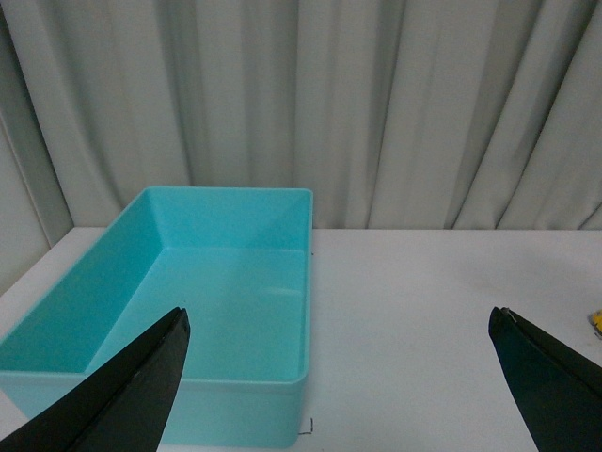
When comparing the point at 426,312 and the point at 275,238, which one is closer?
the point at 426,312

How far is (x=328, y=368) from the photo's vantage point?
393 millimetres

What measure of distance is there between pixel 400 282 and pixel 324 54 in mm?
320

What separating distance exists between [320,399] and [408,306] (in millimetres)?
182

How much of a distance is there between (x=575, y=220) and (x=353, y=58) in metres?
0.48

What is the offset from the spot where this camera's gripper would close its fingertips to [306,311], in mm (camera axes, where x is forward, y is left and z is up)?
(213, 4, -45)

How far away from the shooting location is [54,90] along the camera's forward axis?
19.77 inches

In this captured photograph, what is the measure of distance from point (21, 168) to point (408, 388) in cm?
57.3

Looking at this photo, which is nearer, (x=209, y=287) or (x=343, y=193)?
(x=209, y=287)

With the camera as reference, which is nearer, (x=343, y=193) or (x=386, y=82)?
(x=386, y=82)

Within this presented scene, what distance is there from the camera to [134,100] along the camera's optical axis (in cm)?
50.2

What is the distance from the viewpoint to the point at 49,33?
1.515 ft

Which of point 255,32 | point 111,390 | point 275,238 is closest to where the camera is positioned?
point 111,390

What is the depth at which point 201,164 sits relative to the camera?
574 millimetres

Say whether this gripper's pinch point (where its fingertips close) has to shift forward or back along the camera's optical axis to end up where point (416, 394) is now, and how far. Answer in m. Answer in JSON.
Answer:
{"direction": "forward", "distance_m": 0.267}

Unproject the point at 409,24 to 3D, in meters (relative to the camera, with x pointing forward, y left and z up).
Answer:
(0.456, -0.133, 0.254)

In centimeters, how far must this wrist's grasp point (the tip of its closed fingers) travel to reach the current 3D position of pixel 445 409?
32.1

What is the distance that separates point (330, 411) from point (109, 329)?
0.27m

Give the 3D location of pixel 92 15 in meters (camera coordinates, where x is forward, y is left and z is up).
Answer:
(0.465, 0.260, 0.270)

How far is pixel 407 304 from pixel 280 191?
228 mm

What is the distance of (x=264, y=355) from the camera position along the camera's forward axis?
0.40 m

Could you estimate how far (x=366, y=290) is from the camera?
0.51 meters

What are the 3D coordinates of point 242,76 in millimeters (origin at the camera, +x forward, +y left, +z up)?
(495, 77, 204)

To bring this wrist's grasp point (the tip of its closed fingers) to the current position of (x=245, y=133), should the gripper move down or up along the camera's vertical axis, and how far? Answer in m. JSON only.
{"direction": "up", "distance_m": 0.162}

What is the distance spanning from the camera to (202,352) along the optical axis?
1.333ft

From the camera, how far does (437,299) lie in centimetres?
49.4

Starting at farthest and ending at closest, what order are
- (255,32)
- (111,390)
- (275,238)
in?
(275,238) > (255,32) > (111,390)
